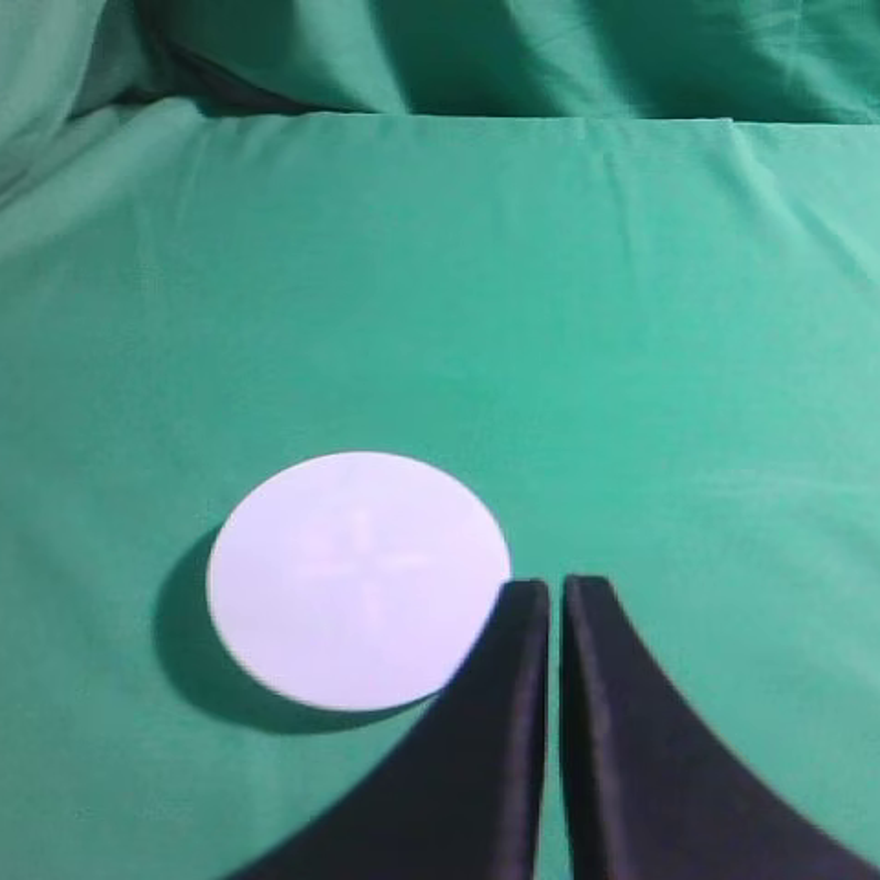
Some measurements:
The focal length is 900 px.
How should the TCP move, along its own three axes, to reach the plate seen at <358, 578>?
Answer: Left by 7.8 centimetres, then down by 12.0 centimetres, then forward by 21.1 centimetres
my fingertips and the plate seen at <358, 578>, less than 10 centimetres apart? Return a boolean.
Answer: False
